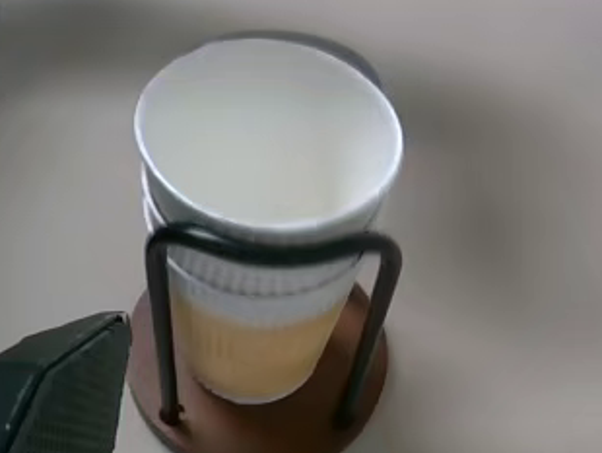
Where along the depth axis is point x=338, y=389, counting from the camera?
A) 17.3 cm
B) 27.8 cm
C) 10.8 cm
B) 27.8 cm
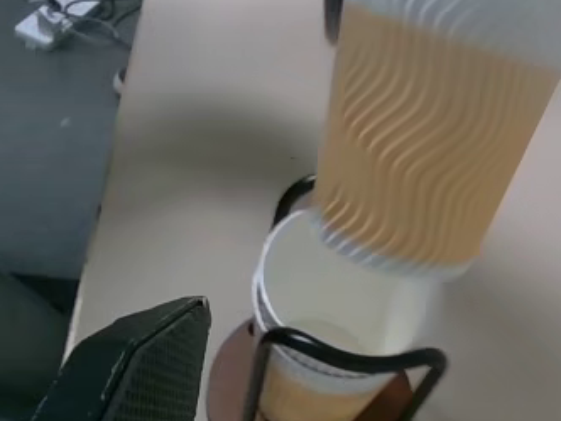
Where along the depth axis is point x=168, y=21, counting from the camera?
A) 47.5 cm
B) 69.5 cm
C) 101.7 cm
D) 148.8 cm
A) 47.5 cm
